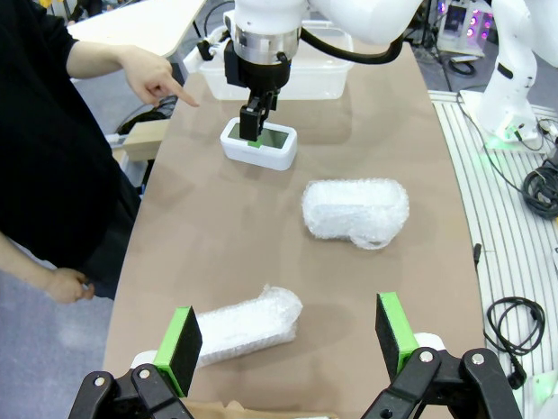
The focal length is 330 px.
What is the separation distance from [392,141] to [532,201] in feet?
1.353

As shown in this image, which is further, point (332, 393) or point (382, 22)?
point (332, 393)

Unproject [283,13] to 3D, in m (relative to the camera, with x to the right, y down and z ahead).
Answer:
(0.005, -0.225, 0.332)

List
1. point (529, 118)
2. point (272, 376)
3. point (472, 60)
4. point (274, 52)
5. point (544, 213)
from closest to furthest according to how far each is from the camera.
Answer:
point (274, 52)
point (272, 376)
point (544, 213)
point (529, 118)
point (472, 60)

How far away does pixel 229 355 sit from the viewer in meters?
0.395

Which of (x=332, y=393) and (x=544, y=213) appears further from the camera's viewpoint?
(x=544, y=213)

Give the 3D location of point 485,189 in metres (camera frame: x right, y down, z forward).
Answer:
(0.510, -0.051, 0.697)

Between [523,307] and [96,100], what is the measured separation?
115.37 inches

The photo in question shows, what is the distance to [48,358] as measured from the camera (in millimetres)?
1344

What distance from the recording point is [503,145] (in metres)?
0.747

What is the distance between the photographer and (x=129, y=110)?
2183mm

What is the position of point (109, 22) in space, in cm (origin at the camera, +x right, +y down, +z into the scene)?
(-73.5, -81.3, 111.9)

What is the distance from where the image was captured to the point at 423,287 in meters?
0.463

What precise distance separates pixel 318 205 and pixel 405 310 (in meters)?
0.206

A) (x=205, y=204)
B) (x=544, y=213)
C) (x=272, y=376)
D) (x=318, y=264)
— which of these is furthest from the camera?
(x=544, y=213)

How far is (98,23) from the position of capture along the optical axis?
3.735 feet

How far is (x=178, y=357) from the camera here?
10.8 centimetres

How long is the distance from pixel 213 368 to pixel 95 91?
2.774 m

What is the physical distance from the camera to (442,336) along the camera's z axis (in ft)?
1.379

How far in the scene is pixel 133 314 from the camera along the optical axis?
479 millimetres

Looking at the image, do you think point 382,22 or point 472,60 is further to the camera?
point 472,60

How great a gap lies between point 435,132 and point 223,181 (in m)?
0.446

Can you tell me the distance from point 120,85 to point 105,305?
5.990 feet
